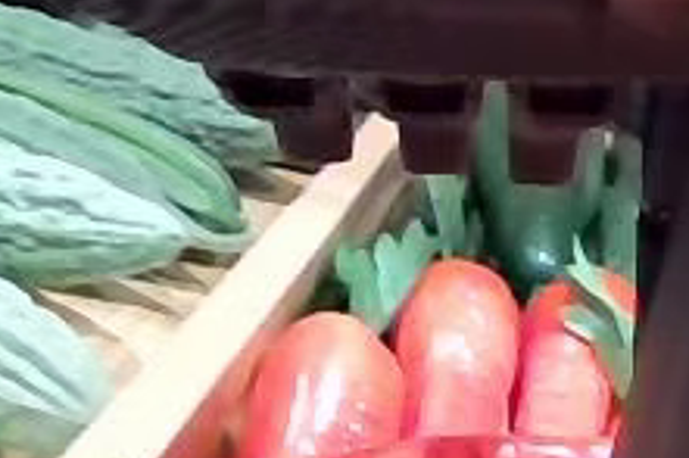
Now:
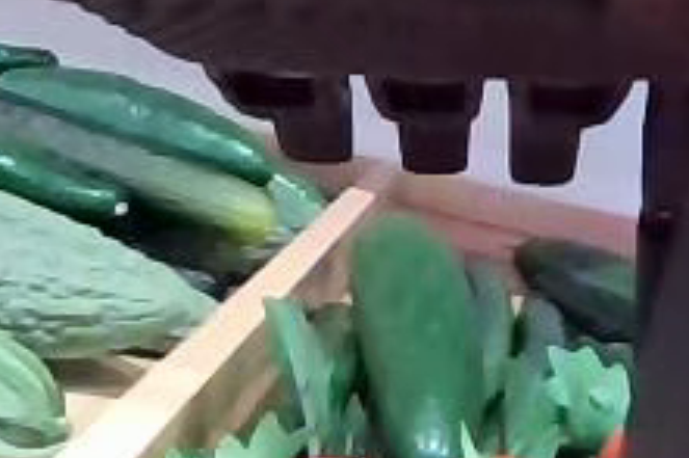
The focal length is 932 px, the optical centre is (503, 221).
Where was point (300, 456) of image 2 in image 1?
[436, 256]
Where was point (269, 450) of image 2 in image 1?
[415, 249]
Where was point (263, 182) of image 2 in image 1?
hidden
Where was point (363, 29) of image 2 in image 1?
on the gripper
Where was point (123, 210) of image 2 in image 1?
hidden
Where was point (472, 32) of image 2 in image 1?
on the gripper
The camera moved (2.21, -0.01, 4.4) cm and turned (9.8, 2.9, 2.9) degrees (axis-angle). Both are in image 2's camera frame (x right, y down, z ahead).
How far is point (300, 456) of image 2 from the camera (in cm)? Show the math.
Same point in image 1: (436, 256)
Lens distortion: small
Corrected for the turn = (436, 256) rotated by (-9.8, -2.9, -2.9) degrees = (392, 424)
Disparity in x = 392 - 300 = 92 px
Pixels from centre = 392 - 503 = -111 px
Depth = (focal length · move right - pixels from centre · move ahead) / disparity = (932 · 2.21 - (-111) · 4.4) / 92 = (2059.72 - (-488.4)) / 92 = 2548.12 / 92 = 27.7 cm
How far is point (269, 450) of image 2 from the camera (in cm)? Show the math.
Same point in image 1: (415, 249)
Lens distortion: small
Corrected for the turn = (415, 249) rotated by (-9.8, -2.9, -2.9) degrees = (370, 417)
Disparity in x = 370 - 269 = 101 px
Pixels from centre = 370 - 503 = -133 px
Depth = (focal length · move right - pixels from centre · move ahead) / disparity = (932 · 2.21 - (-133) · 4.4) / 101 = (2059.72 - (-585.2)) / 101 = 2644.92 / 101 = 26.2 cm
